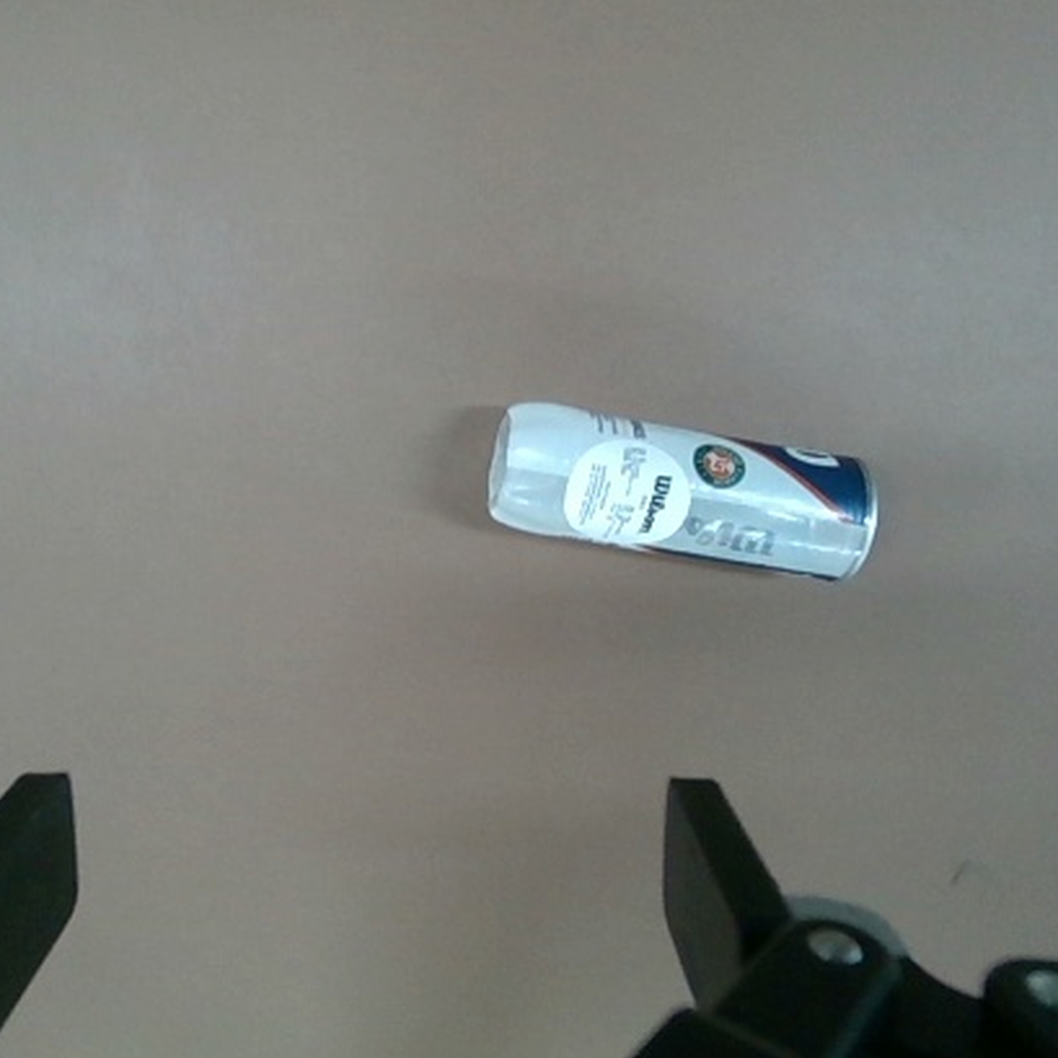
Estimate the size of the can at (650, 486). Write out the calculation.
True size ≈ 22.0 cm
Opposite edges: (492, 460), (874, 524)
Size in pixels = √((874 - 492)² + (524 - 460)²) = 387 px
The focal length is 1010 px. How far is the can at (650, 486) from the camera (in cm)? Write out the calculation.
Depth = focal length · true size / size in pixels = 1010 · 22.0 / 387 = 57.4 cm
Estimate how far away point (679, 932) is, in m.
0.140
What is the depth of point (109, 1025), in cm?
63.8
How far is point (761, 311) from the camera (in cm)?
62.1
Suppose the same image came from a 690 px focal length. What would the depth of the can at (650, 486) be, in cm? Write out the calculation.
Depth = focal length · true size / size in pixels = 690 · 22.0 / 387 = 39.2 cm
